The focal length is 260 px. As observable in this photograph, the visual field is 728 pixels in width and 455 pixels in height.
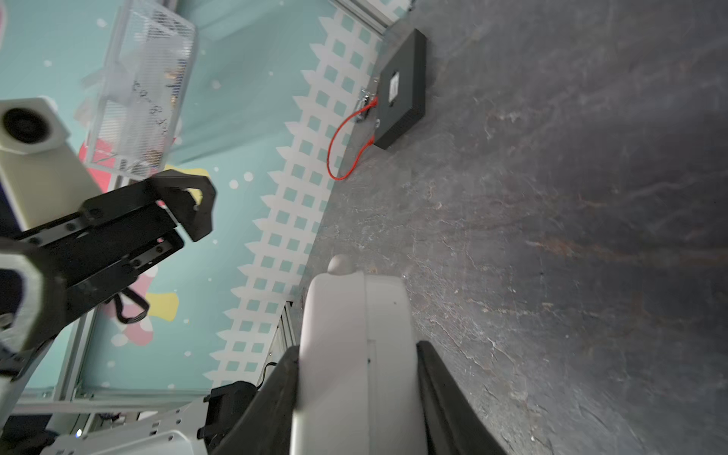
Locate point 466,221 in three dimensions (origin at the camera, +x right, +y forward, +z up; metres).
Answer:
(0.109, 0.256, -0.001)

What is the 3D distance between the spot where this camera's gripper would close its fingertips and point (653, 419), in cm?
15.4

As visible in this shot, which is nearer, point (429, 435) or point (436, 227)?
point (429, 435)

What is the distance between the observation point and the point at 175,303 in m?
0.629

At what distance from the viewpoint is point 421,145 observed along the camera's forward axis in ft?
1.178

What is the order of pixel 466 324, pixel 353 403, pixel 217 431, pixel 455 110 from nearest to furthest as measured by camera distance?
pixel 353 403 → pixel 466 324 → pixel 455 110 → pixel 217 431

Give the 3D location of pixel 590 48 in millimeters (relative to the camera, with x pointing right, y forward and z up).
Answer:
(180, 196, 123)

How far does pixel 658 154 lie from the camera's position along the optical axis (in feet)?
0.488

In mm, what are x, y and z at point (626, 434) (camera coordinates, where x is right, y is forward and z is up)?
(139, 132, -104)

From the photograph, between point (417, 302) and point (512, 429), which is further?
point (417, 302)

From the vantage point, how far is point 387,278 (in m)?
0.099

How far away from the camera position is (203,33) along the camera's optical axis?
527 millimetres

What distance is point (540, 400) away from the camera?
0.547ft

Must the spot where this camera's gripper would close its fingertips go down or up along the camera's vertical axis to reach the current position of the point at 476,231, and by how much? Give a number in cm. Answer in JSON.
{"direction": "up", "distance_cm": 4.0}

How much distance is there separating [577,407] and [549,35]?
0.274 metres

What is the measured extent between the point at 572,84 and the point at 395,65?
0.307m

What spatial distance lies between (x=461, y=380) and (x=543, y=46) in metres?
0.288

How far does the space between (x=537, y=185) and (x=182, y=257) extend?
2.304ft

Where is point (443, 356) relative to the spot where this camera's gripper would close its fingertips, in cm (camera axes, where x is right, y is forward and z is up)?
(7.9, 14.3, -6.9)

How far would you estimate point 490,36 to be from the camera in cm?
29.6

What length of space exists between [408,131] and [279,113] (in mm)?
360

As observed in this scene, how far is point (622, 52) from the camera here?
17.8 centimetres

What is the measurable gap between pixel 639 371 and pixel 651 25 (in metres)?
0.202

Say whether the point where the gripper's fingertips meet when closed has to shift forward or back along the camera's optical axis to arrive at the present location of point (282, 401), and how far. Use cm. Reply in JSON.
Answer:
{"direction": "back", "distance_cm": 2.6}

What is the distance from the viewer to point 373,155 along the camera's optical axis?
489mm

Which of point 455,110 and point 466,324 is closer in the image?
point 466,324

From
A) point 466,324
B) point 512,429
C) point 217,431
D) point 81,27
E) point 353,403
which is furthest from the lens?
point 81,27
